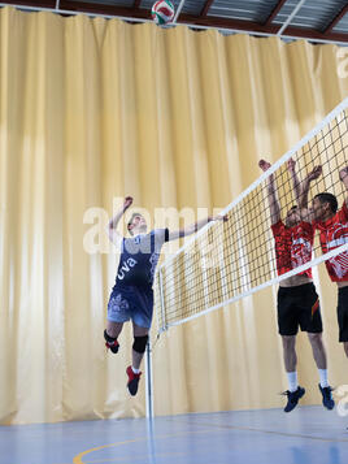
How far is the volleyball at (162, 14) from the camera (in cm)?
611.7
